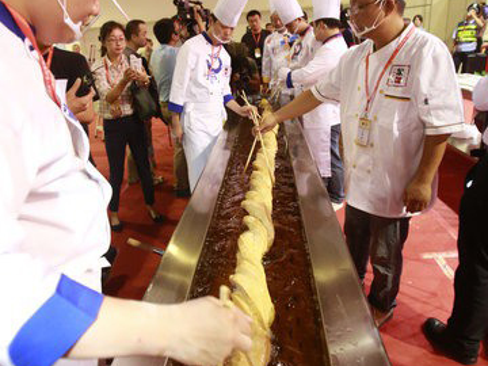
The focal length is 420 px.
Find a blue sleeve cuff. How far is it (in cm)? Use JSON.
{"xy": [54, 327], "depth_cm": 67.8}
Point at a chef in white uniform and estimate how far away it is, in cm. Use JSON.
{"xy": [389, 100], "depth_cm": 162.6}
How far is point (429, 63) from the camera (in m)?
1.500
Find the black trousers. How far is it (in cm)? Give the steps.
Location: (377, 251)
Edges: (366, 212), (391, 308)
Apparent span = √((391 - 366)² + (308 - 212)²) = 99 px
Actual span ≈ 42.9 cm
Distance from the camera = focal length · actual span / apparent span = 420 · 42.9 / 99 = 182.0 cm
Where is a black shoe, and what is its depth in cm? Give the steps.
Location: (445, 342)
Edges: (424, 323), (473, 363)
Apparent span = √((473 - 424)² + (363 - 323)²) = 63 px
Actual span ≈ 26.7 cm
Distance from the camera = focal length · actual span / apparent span = 420 · 26.7 / 63 = 178.0 cm
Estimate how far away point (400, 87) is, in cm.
158.8
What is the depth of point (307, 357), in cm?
104.9
